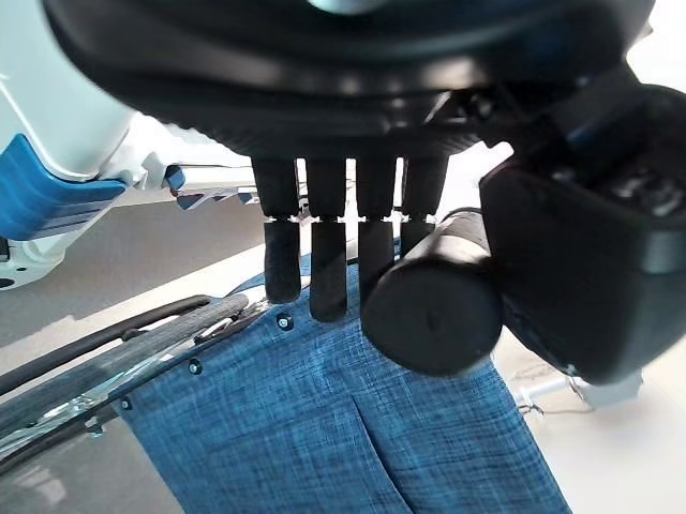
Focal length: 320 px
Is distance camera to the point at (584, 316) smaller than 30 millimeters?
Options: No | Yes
No
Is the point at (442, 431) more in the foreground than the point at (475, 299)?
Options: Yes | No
No
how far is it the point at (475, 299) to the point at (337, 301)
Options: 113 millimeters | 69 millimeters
69 millimeters
